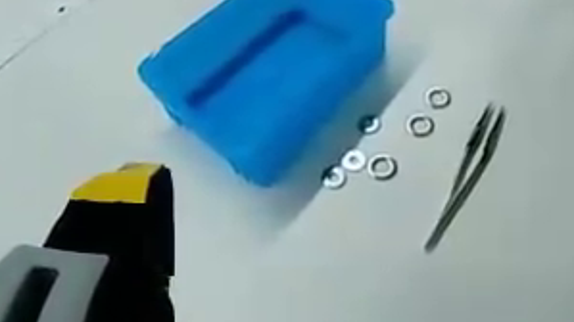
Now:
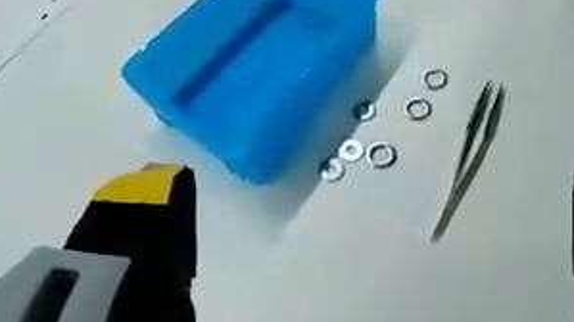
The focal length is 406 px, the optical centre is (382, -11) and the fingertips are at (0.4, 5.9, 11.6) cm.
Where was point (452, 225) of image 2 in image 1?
[446, 237]
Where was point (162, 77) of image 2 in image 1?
[176, 77]
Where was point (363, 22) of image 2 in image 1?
[373, 39]
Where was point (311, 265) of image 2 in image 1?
[308, 267]
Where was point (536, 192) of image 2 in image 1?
[532, 214]
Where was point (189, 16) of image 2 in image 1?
[205, 22]
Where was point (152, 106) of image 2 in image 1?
[164, 104]
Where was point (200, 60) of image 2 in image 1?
[214, 64]
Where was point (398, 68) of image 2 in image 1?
[404, 85]
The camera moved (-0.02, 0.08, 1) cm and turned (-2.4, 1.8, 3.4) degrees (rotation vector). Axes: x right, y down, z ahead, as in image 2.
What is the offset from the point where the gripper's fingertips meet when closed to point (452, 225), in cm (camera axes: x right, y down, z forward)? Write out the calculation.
Match in image 1: (446, 237)
Lens distortion: too large to triangulate
Depth ~ 20.1 cm
Right of the camera ~ 4.0 cm
Down from the camera ~ 13.5 cm
From the fingertips = (right, down, depth) - fingertips = (4.0, 13.5, 20.1) - (0.4, 5.9, 11.6) = (3.6, 7.6, 8.5) cm
Between the fingers? no
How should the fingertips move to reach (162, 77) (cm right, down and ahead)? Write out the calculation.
Match in image 1: (176, 77)
Lens distortion: too large to triangulate
Depth ~ 26.1 cm
Right of the camera ~ -16.1 cm
Down from the camera ~ 6.4 cm
From the fingertips = (right, down, depth) - fingertips = (-16.1, 6.4, 26.1) - (0.4, 5.9, 11.6) = (-16.5, 0.5, 14.5) cm
Between the fingers? no
